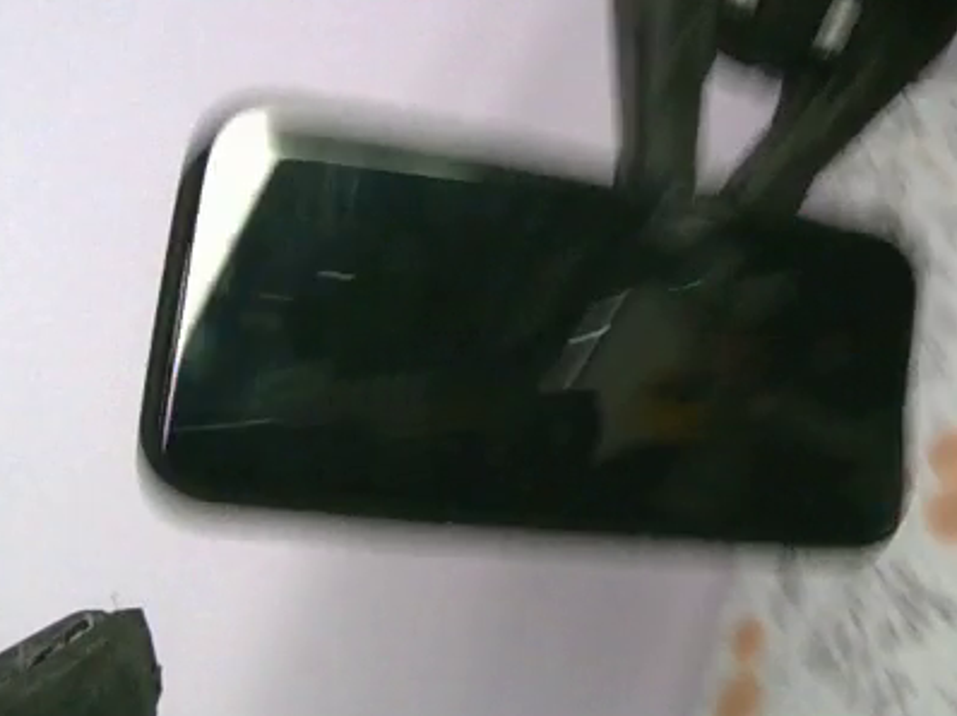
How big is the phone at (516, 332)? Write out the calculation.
Actual size ≈ 14.9 cm
Edge pixels: (163, 297), (907, 371)
Size in pixels = √((907 − 163)² + (371 − 297)²) = 748 px
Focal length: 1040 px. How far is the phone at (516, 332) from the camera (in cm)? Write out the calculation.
Distance from the camera = focal length × actual size ÷ size in pixels = 1040 × 14.9 ÷ 748 = 20.7 cm
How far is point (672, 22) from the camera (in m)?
0.212
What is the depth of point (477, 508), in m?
0.199
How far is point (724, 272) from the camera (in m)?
0.212
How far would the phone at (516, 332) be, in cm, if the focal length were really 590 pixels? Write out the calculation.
Distance from the camera = focal length × actual size ÷ size in pixels = 590 × 14.9 ÷ 748 = 11.8 cm
